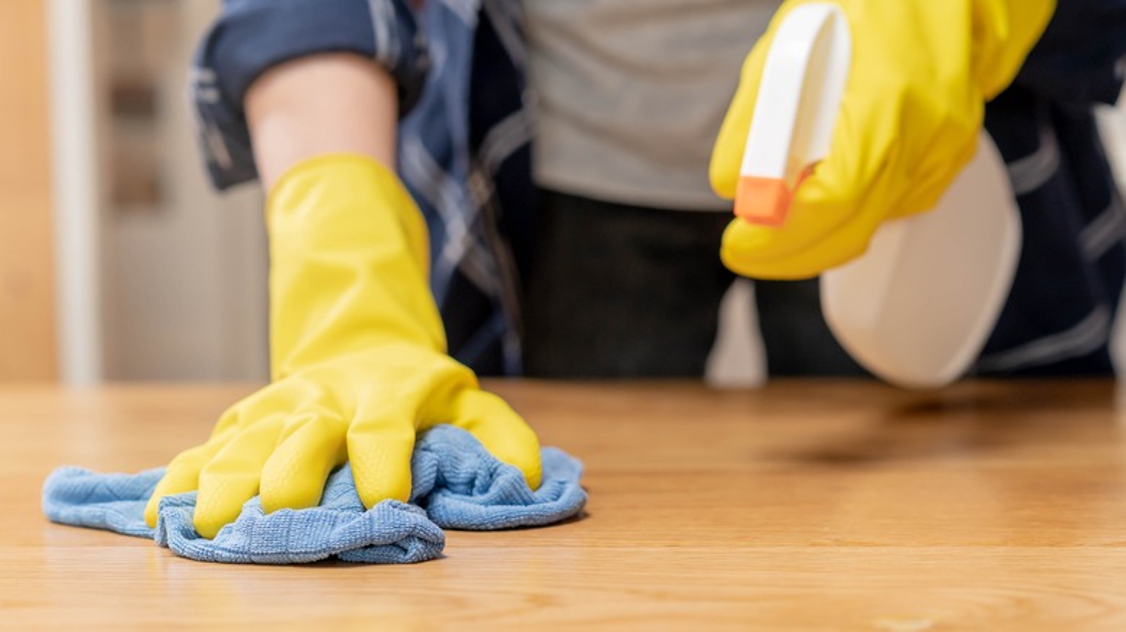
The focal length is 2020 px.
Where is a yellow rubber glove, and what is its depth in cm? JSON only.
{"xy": [342, 358], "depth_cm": 107.2}
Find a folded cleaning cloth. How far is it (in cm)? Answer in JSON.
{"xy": [338, 512], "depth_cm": 92.5}
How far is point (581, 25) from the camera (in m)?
1.572
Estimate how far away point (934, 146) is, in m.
1.100
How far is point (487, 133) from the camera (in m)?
1.578
